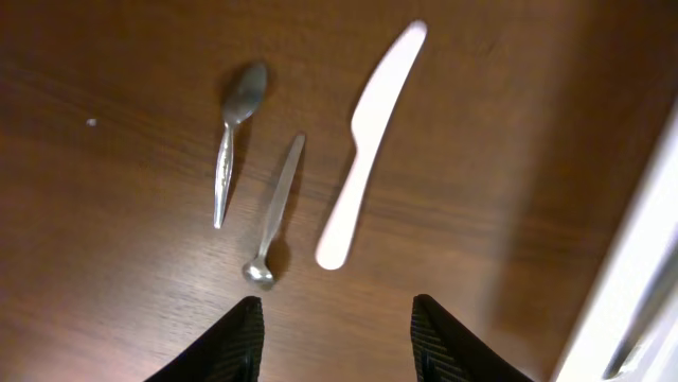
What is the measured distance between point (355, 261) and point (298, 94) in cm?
12.5

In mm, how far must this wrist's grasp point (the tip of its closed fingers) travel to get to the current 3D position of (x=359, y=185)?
145

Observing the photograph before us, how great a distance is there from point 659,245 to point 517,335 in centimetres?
10.6

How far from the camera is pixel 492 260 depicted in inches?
9.24

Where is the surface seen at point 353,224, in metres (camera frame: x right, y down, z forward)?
(0.010, 0.023, 0.245)

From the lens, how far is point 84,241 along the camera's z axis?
30.6cm

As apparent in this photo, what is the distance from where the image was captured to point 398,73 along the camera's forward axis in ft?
0.684

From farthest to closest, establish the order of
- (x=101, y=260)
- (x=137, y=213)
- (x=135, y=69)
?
(x=101, y=260), (x=137, y=213), (x=135, y=69)

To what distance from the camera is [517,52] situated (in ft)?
0.637

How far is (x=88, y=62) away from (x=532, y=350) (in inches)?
15.31

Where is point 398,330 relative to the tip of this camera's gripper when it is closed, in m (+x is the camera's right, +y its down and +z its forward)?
(0.047, 0.074, 0.172)

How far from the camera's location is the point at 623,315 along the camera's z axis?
0.747ft

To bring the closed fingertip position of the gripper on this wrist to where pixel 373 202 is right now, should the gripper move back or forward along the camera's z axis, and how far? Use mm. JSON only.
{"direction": "forward", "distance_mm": 144}

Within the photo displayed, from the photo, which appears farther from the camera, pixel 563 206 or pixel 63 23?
pixel 63 23

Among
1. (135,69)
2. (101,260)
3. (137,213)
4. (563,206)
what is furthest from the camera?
(101,260)

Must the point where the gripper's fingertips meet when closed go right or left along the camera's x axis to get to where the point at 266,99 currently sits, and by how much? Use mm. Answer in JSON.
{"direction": "left", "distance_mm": 48}

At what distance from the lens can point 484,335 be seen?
25.4 centimetres

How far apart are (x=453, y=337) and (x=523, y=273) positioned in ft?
0.644

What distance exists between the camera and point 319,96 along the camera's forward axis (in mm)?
224

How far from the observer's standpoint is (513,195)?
0.219m

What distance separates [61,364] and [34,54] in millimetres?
318

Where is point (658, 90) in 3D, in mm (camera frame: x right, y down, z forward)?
(174, -55, 186)

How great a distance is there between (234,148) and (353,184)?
0.294ft

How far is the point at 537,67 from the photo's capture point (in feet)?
0.637

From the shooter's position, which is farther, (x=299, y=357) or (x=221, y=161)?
(x=299, y=357)

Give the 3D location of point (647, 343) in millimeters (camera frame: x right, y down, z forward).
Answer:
(208, 102, 230)

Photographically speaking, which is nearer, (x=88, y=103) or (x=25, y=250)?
(x=88, y=103)
